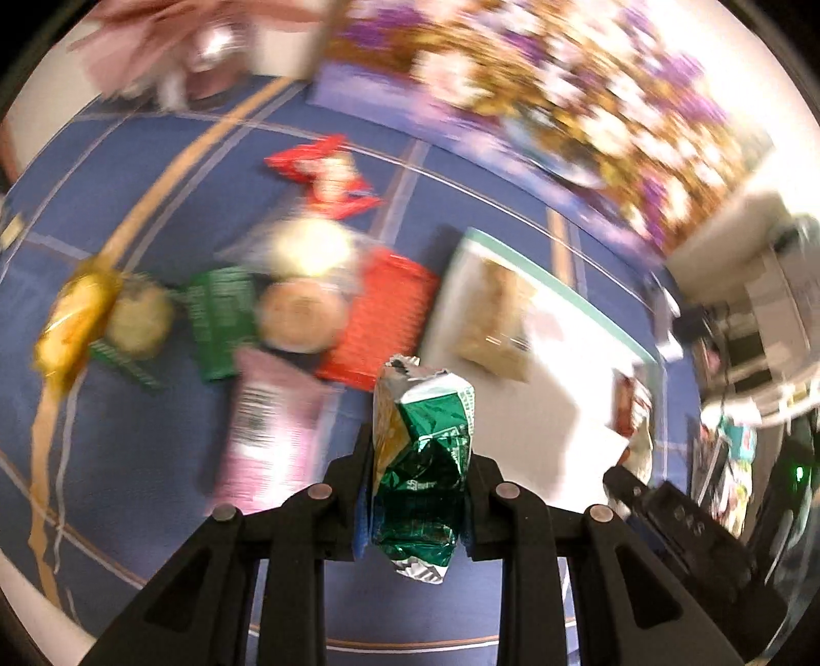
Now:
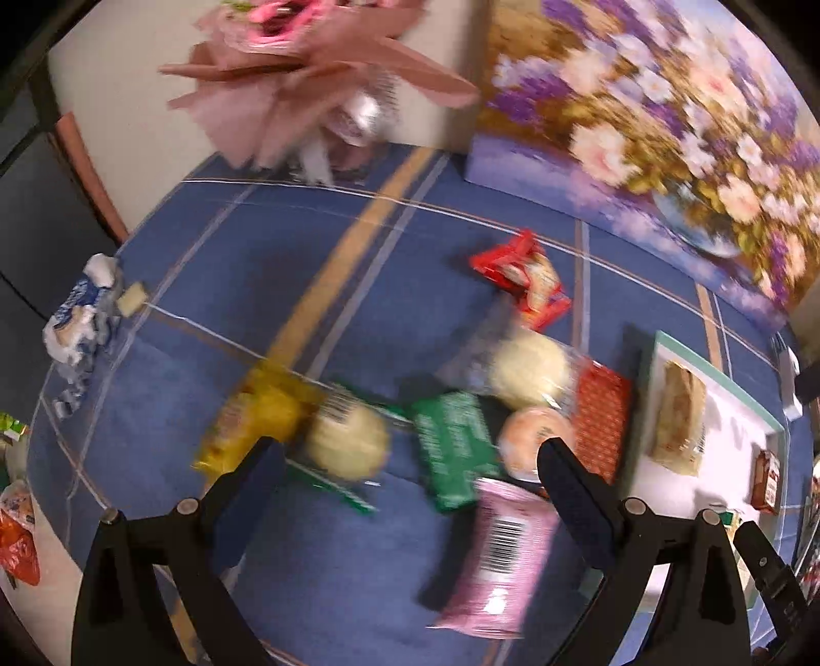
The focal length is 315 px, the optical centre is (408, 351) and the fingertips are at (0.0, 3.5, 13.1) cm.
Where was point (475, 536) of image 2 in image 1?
[233, 406]
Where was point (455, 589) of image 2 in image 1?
[219, 468]
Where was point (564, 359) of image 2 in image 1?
[349, 243]
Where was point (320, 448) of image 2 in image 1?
[116, 327]
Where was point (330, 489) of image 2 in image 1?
[123, 367]
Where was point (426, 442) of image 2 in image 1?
[193, 312]
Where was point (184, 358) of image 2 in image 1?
[41, 275]
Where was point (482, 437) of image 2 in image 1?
[246, 307]
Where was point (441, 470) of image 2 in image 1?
[204, 339]
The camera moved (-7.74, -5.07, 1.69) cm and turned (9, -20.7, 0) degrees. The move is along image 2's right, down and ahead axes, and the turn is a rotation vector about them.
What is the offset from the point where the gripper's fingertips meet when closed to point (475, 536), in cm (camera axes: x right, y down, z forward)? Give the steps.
Match in image 1: (233, 406)
Lens distortion: too large to triangulate
Estimated depth ≈ 15.9 cm
Right of the camera ≈ 3.9 cm
Down from the camera ≈ 10.9 cm
From the fingertips = (right, down, depth) - fingertips = (3.9, 10.9, 15.9) - (0.0, 3.5, 13.1) = (3.9, 7.4, 2.8) cm
Between the fingers? no
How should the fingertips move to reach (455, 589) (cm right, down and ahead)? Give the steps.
Match in image 1: (219, 468)
Lens distortion: too large to triangulate
Estimated depth ≈ 14.8 cm
Right of the camera ≈ 2.8 cm
Down from the camera ≈ 14.3 cm
From the fingertips = (right, down, depth) - fingertips = (2.8, 14.3, 14.8) - (0.0, 3.5, 13.1) = (2.8, 10.8, 1.7) cm
Between the fingers? no
